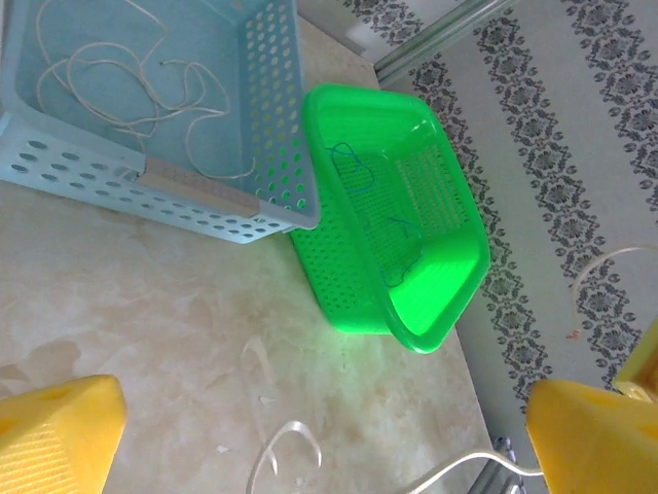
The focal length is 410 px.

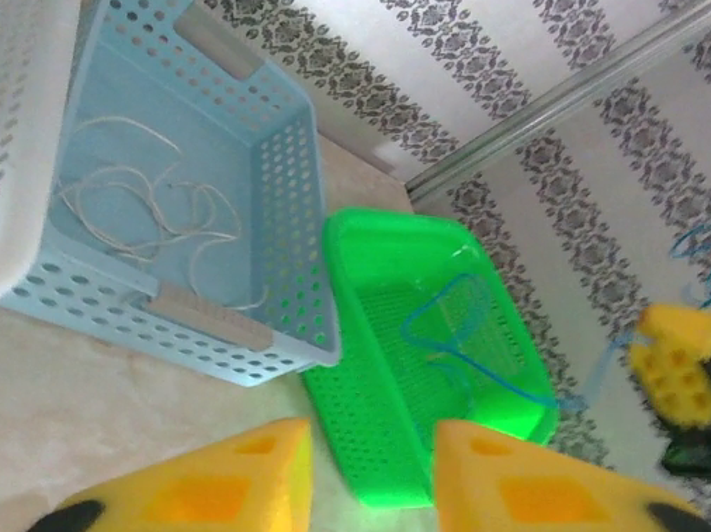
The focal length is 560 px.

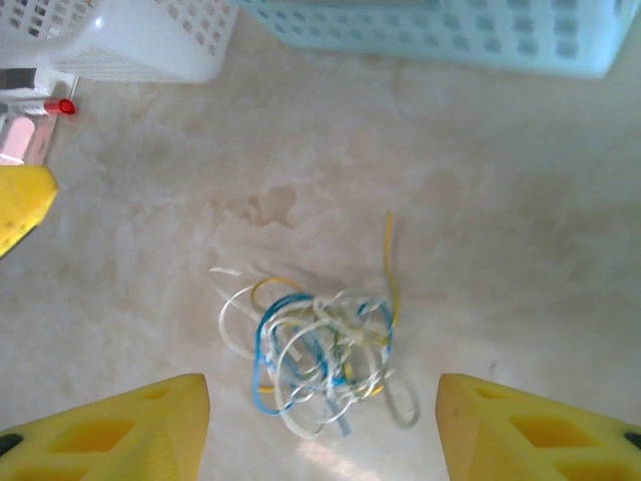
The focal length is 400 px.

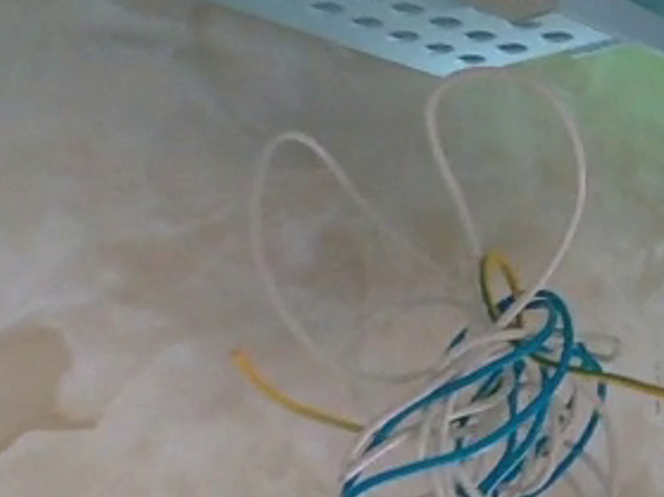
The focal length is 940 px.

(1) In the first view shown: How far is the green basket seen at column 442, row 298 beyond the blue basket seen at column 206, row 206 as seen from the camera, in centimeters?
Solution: 21.0 cm.
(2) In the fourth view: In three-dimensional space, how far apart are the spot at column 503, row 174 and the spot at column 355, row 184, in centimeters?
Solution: 7.1 cm.
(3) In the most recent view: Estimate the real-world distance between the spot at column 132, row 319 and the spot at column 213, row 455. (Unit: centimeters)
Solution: 4.1 cm.
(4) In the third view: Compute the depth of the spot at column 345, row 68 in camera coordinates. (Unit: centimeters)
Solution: 24.0 cm.
